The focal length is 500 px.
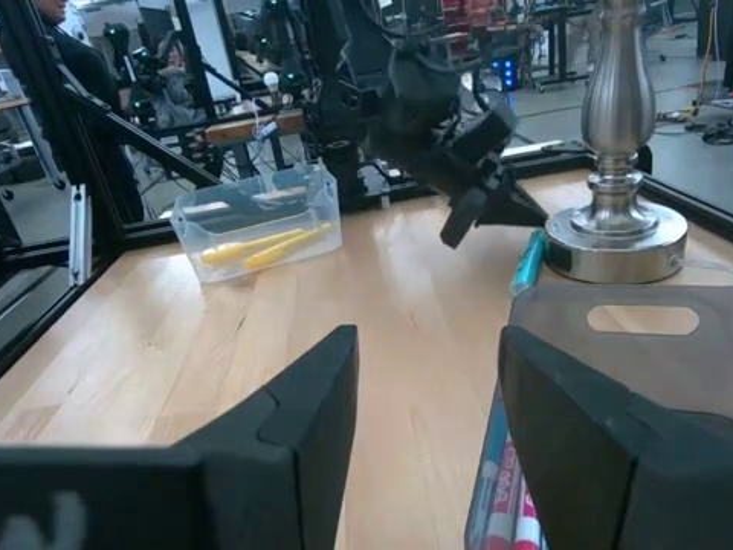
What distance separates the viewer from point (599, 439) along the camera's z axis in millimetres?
65

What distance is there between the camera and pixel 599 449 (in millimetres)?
65

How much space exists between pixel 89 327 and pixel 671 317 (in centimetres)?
54.6

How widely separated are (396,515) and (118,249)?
64.7cm

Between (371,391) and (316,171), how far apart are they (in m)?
0.395

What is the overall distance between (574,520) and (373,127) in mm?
452

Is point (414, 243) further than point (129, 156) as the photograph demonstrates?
No

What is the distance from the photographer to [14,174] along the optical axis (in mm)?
3590

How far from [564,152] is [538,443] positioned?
2.484 feet

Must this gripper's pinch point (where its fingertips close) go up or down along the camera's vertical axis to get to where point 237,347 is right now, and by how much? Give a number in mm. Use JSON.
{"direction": "down", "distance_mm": 46}

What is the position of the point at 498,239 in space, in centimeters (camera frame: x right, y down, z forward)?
(14.5, -3.9, 54.2)

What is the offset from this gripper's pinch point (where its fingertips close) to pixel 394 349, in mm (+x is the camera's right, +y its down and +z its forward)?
(8, 37, 267)

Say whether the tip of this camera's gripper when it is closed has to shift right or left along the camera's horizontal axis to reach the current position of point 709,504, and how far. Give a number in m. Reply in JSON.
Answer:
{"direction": "right", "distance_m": 0.020}

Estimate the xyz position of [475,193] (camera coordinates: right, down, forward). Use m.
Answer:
(0.106, -0.079, 0.479)

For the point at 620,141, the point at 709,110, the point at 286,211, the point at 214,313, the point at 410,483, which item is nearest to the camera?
the point at 410,483

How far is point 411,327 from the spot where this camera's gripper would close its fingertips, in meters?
0.291

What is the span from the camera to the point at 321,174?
653mm

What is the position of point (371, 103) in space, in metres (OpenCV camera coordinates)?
(0.005, -0.167, 0.484)

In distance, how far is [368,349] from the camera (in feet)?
1.252

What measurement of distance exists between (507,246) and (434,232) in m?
0.098

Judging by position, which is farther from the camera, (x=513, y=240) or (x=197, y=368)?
(x=513, y=240)

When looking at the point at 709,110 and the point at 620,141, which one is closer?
the point at 620,141

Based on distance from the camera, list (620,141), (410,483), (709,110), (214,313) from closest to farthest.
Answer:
(410,483)
(620,141)
(214,313)
(709,110)

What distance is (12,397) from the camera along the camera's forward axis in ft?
1.445

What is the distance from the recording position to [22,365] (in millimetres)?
489

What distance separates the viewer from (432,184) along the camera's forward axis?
0.470 m

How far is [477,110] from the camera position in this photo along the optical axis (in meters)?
0.473
